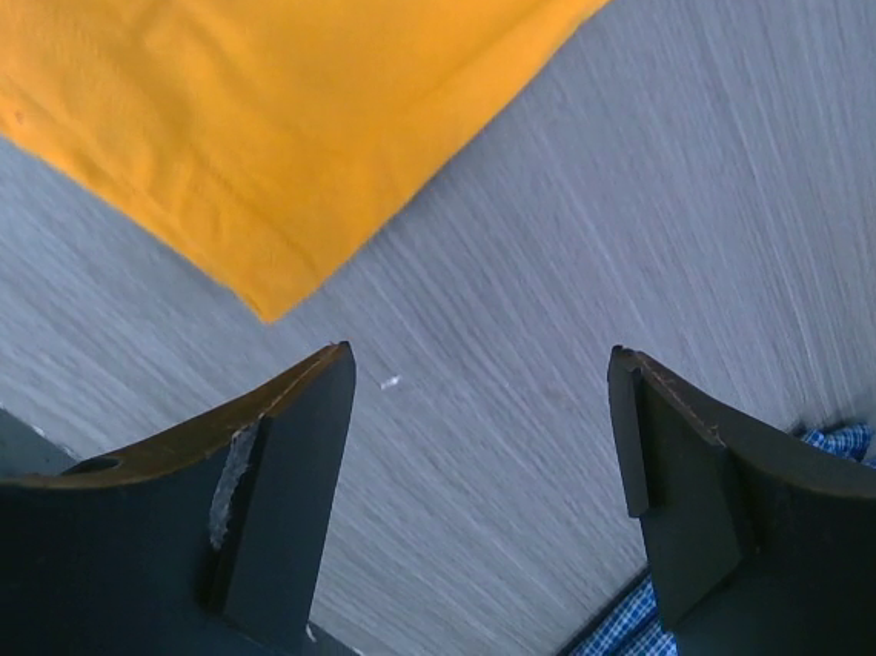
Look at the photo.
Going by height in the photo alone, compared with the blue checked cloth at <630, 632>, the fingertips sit higher.
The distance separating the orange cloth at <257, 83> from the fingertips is 10.9 cm.
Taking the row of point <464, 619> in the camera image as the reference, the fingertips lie above it.
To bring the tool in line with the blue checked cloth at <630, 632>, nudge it right.
